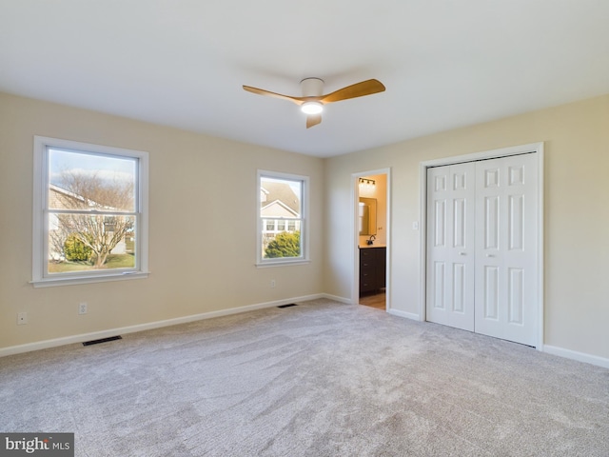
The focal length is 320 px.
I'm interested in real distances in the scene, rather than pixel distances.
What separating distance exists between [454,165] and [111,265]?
4.43 meters

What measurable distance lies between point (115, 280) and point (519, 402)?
4088 millimetres

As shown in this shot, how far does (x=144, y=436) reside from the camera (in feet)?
6.40

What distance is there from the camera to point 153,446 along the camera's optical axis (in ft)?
6.11

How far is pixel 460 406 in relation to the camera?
231 cm

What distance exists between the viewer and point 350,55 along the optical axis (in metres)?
2.38

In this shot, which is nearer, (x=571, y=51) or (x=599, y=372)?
(x=571, y=51)

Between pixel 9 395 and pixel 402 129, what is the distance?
4617mm

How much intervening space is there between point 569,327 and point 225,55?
4.07m

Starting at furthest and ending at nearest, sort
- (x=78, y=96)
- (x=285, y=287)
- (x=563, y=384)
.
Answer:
(x=285, y=287) → (x=78, y=96) → (x=563, y=384)

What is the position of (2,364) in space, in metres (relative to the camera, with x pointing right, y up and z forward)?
(-2.76, -1.24, 2.92)

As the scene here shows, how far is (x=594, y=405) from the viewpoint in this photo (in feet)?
7.64

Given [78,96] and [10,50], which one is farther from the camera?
[78,96]

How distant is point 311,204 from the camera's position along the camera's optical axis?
5730mm

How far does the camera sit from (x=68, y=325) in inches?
136

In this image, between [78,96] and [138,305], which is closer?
[78,96]

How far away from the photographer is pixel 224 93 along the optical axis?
3.06 meters

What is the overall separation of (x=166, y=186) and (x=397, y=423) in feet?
11.8

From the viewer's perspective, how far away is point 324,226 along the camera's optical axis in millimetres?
5922

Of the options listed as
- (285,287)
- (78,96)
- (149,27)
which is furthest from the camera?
(285,287)

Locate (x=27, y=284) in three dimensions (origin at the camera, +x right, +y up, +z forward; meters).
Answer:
(-2.79, -0.56, 3.22)

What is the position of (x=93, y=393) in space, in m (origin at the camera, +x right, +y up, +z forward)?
(-1.61, -1.26, 2.44)

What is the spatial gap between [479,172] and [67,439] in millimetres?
4533
